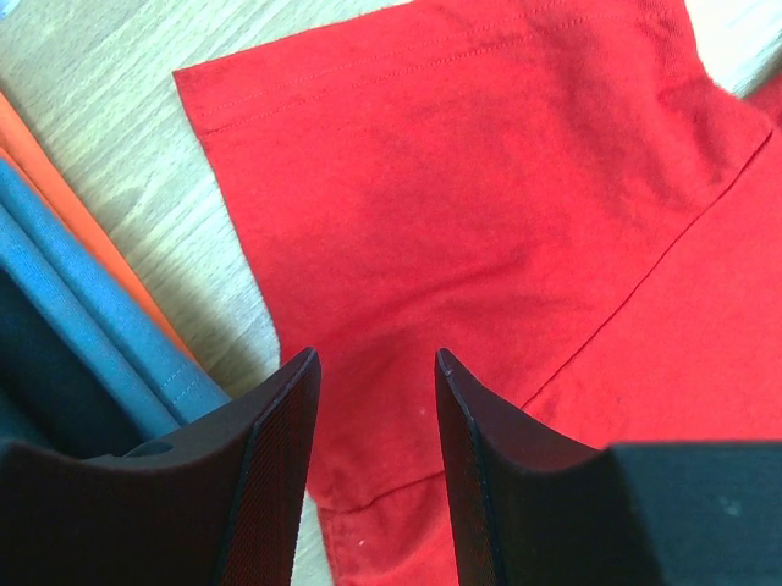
Along the gripper's forward direction, how far do the fingertips have left to the sleeve @ (489,183)? A rough figure will do. Don't use digits.
six centimetres
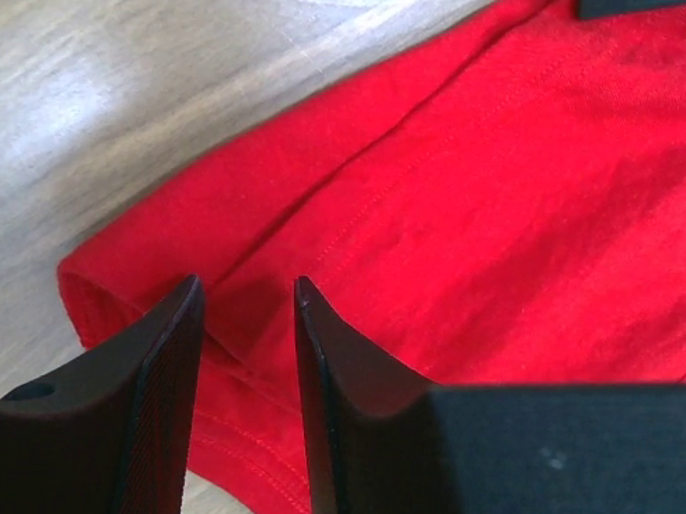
Along the gripper's forward direction, how far do the fingertips have left to the red cloth @ (490,198)? A rough figure will do. Don't use digits.
three centimetres
